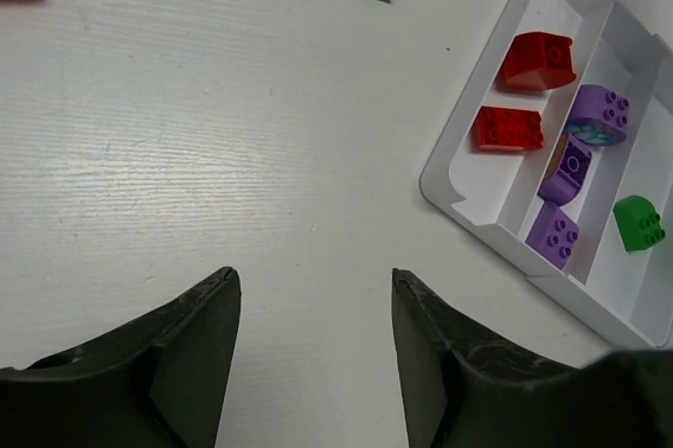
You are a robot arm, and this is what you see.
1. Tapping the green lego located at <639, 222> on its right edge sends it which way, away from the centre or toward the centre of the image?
Toward the centre.
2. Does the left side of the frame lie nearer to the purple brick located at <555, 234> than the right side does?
No.
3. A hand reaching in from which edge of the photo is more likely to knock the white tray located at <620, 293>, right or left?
Right.
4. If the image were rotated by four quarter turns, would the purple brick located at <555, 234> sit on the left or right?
Right.
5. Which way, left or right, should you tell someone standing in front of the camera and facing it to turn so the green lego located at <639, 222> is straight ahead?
Left.
